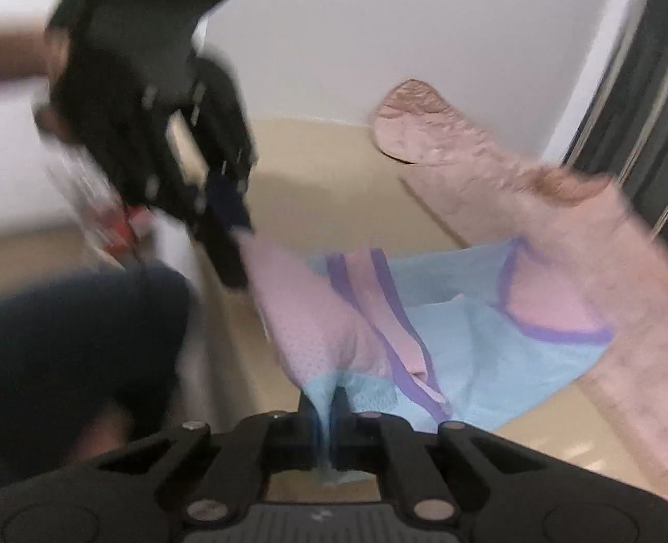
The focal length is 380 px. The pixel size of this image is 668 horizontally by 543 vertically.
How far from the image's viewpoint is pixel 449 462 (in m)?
0.078

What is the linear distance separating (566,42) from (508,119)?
27.3 cm

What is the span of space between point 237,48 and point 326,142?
0.193m

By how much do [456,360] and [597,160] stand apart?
82.3 centimetres

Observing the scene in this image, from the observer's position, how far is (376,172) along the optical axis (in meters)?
0.488

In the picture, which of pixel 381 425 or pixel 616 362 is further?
pixel 616 362

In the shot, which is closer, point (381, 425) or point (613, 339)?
point (381, 425)

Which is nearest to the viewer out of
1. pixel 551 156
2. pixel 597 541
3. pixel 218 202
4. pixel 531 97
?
pixel 597 541

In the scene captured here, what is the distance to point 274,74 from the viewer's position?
526 millimetres

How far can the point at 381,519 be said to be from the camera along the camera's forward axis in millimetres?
52

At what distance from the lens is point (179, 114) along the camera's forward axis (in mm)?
196

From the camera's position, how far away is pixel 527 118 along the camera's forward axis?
0.809m

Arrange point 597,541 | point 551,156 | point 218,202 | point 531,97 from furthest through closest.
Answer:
point 551,156
point 531,97
point 218,202
point 597,541

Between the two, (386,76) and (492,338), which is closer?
(492,338)

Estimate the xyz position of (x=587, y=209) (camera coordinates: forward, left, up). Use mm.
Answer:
(641, -501, 135)

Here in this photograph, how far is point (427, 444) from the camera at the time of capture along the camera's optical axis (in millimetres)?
83

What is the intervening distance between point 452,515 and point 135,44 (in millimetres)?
221

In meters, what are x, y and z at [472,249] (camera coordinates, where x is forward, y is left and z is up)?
(0.383, -0.143, 0.024)

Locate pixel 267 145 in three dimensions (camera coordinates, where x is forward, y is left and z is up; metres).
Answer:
(0.472, 0.083, 0.162)

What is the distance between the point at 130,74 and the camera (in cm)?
15.6

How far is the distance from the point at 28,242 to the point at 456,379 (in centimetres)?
134.3

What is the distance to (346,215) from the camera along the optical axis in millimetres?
380

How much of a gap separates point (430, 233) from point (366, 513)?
36.4 cm
